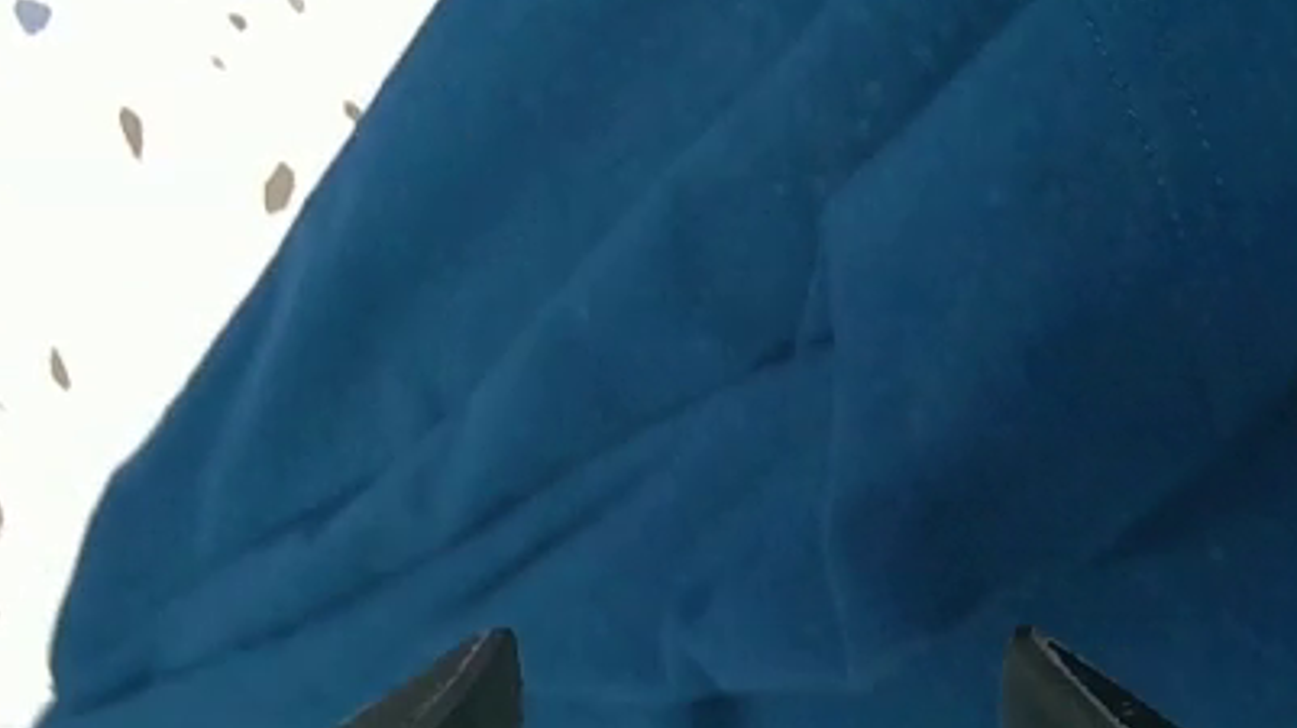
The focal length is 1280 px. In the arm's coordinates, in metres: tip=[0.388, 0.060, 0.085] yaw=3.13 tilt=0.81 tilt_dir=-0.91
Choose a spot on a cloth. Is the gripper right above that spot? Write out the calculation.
Cloth: pixel (962, 186)
Where the gripper would land: (837, 621)
Error right in the image: about 0.008 m
Error up in the image: about 0.054 m
Image right, in the arm's axes = (cos(yaw), sin(yaw)) = (cos(3.13), sin(3.13)) = (-1.000, 0.012)
Image up, in the arm's axes = (-sin(yaw), cos(yaw)) = (-0.012, -1.000)
Move = error right * image right + error up * image up = 0.008 * (-1.000, 0.012) + 0.054 * (-0.012, -1.000) = (-0.009, -0.054) m
Target = tip + move = (0.388, 0.060) + (-0.009, -0.054) = (0.379, 0.006) m
Length of the move = sqrt((-0.009)^2 + (-0.054)^2) = 0.055 m
Lined up (within 0.02 m)? 0.055 >= 0.02, so no
